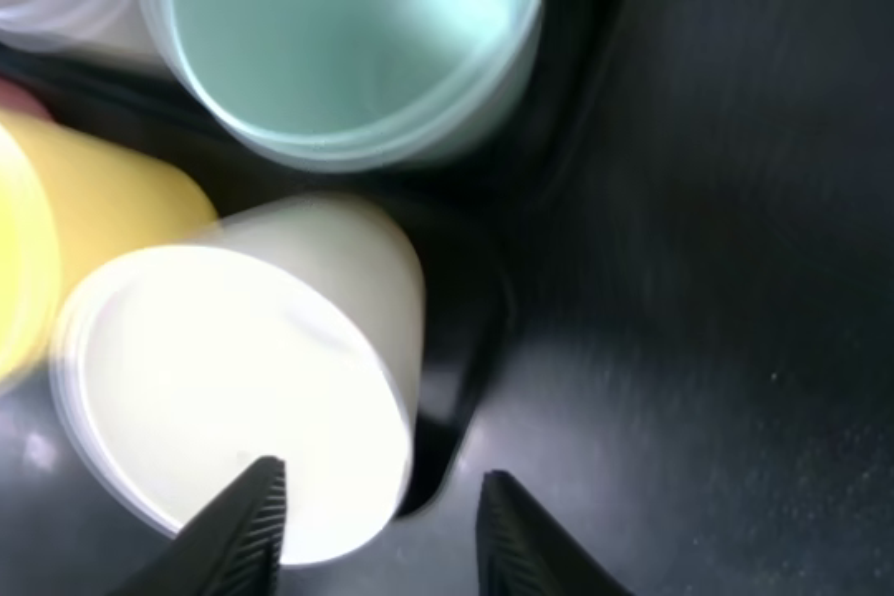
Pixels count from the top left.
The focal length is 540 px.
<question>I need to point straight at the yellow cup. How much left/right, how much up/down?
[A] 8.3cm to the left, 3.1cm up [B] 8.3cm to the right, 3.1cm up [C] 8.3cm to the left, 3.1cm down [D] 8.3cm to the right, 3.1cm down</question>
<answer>A</answer>
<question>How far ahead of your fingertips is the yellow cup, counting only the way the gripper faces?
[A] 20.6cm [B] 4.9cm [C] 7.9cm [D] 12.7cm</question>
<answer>B</answer>
